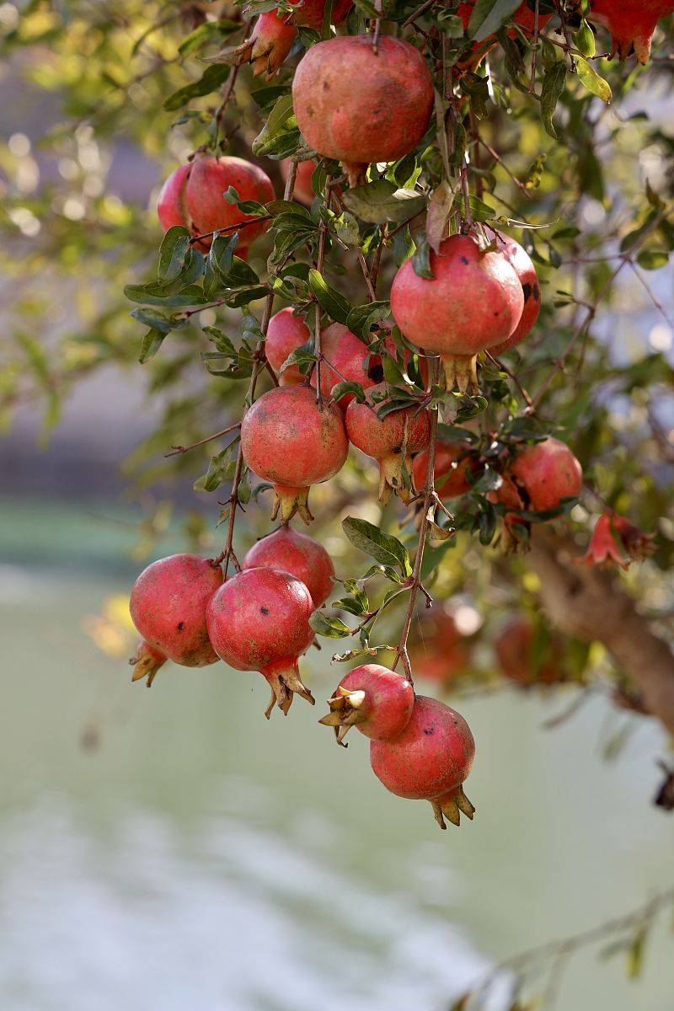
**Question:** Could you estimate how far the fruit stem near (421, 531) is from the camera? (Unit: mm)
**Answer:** About 996 millimeters.

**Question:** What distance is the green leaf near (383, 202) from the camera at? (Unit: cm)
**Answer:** About 98.3 centimeters.

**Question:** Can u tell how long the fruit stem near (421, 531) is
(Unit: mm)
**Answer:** About 197 millimeters.

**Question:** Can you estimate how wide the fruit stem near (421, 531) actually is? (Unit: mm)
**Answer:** About 4 millimeters.

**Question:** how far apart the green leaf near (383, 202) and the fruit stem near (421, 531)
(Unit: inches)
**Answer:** About 7.9 inches.

